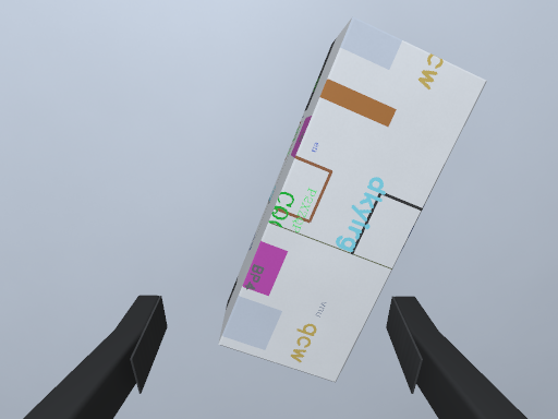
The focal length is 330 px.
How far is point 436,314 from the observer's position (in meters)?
0.183

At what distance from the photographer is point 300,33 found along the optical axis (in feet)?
0.489

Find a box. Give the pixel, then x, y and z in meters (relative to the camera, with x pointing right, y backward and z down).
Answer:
(347,199), at (0.026, -0.128, -0.004)

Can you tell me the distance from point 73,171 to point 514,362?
0.847 feet

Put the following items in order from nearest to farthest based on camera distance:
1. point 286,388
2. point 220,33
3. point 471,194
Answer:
point 220,33, point 471,194, point 286,388

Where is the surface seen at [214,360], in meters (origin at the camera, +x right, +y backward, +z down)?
(-0.036, -0.183, 0.083)

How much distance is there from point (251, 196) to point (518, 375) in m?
0.187

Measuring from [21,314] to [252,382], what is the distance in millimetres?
126

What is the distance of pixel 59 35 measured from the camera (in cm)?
14.5

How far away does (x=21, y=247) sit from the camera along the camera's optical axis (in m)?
0.164

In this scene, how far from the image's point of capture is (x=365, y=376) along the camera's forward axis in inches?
7.48

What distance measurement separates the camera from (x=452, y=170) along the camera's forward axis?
166 mm

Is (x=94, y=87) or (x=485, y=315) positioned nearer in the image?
(x=94, y=87)

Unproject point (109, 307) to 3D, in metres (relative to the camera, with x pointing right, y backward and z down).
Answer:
(-0.088, -0.174, 0.051)

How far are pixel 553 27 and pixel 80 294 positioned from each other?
26.1cm

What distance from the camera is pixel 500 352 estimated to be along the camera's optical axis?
19.1cm

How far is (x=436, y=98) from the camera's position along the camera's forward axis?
12.1 cm

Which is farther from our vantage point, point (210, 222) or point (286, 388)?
point (286, 388)
